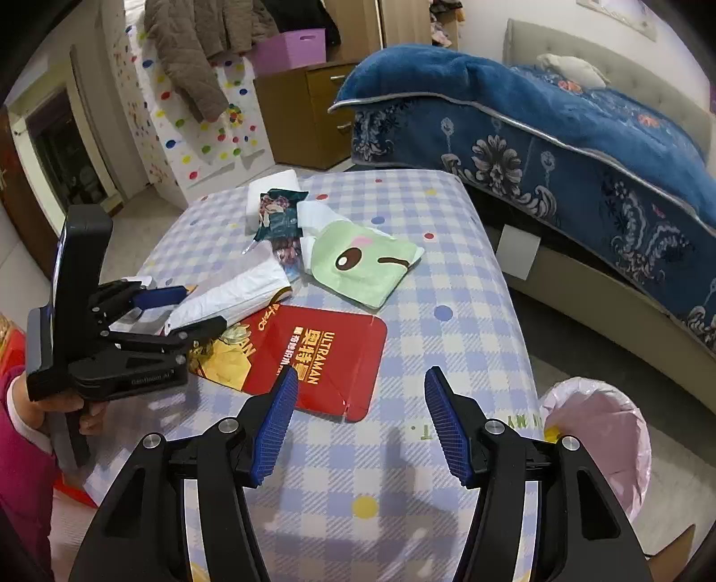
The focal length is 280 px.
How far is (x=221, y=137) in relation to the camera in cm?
114.0

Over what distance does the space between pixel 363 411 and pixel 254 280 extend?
14.1 cm

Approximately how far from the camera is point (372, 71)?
345 millimetres

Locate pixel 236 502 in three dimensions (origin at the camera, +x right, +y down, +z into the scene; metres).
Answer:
(-0.028, 0.044, 0.045)

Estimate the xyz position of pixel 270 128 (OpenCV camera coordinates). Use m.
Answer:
(-0.532, -1.028, 1.314)

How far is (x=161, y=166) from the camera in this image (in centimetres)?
111.3

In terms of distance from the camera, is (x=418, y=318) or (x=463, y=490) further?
(x=418, y=318)

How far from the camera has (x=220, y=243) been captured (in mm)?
300

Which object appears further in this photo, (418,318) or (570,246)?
(570,246)

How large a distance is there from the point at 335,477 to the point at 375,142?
56.2 centimetres

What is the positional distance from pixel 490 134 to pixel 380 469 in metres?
0.471

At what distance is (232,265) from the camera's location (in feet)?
0.776

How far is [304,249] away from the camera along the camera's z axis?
0.778ft

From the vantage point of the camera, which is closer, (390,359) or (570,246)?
(390,359)

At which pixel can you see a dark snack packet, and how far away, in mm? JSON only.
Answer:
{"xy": [280, 215], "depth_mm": 262}

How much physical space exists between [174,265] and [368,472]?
31.9 cm

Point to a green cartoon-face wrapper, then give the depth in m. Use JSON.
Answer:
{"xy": [358, 264], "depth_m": 0.232}

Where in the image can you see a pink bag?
(600,442)

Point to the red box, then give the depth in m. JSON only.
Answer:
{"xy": [322, 358], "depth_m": 0.188}

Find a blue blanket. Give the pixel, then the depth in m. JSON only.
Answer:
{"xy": [559, 134], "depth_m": 0.263}

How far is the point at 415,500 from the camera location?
0.126 meters

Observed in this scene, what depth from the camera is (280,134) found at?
130.6 centimetres
